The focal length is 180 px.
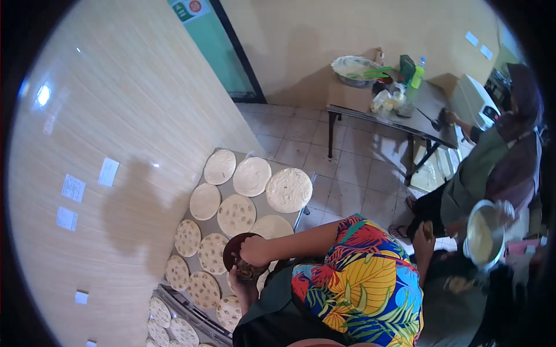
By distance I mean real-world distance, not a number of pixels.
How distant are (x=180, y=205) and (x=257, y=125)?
4.330 feet

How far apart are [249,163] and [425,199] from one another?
143.0 cm

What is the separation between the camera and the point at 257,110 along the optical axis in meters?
1.975

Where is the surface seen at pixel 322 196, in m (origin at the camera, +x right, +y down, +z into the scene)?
(0.346, 0.115, 1.465)

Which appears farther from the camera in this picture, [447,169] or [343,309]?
[447,169]

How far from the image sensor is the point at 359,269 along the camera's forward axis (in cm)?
15.5

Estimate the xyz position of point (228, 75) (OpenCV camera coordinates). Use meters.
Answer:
(-0.623, -1.272, 1.759)

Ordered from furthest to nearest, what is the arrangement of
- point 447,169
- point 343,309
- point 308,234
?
1. point 447,169
2. point 308,234
3. point 343,309

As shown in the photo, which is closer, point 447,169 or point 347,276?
point 347,276

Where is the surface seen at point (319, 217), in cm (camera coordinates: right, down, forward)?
(31.1, 27.9, 140.3)

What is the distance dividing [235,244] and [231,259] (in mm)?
51

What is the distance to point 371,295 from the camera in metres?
0.123

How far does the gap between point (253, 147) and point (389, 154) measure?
1227mm

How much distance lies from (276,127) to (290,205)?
130.1 centimetres

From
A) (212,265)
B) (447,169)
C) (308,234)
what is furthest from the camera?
(447,169)

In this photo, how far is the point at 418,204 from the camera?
1.171m

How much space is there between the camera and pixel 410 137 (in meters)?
1.324

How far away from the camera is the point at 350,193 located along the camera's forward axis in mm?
1411

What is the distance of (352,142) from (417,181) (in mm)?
708

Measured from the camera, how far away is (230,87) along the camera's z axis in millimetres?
1958

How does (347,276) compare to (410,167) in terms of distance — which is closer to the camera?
(347,276)

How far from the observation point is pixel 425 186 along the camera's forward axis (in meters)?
1.191

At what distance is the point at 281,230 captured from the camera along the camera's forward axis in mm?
729
